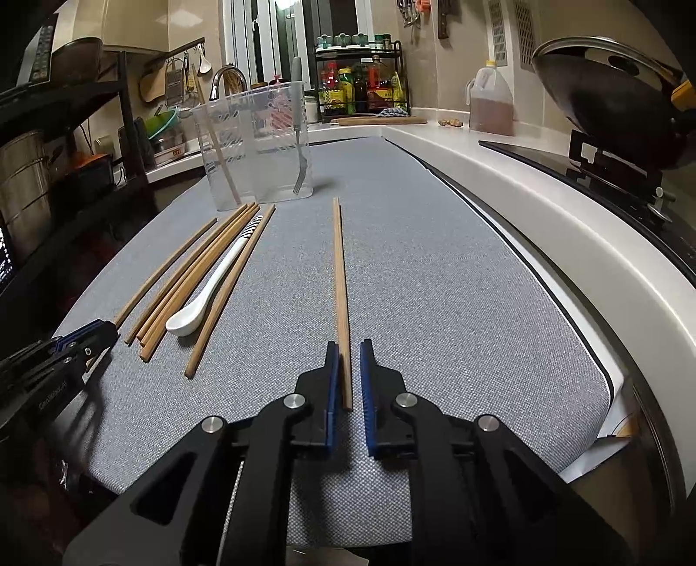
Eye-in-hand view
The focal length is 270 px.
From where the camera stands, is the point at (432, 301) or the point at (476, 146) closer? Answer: the point at (432, 301)
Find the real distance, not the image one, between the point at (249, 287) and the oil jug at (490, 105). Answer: 826 mm
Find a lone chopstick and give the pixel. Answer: (340, 279)
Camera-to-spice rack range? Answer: 955 mm
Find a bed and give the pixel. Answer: not in this picture
